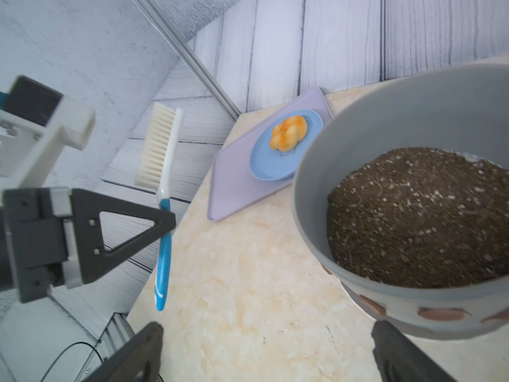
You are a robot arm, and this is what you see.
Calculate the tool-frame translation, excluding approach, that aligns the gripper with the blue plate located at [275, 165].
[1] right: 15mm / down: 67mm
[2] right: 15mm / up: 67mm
[1] right: 15mm / down: 67mm
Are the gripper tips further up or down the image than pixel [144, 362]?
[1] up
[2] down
[1] up
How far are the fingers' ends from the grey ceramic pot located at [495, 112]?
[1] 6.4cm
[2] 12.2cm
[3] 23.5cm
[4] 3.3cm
[3] 23.5cm
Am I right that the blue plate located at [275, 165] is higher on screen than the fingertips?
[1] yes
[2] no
[1] yes
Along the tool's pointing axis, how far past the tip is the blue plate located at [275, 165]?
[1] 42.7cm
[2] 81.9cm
[1] 42.7cm
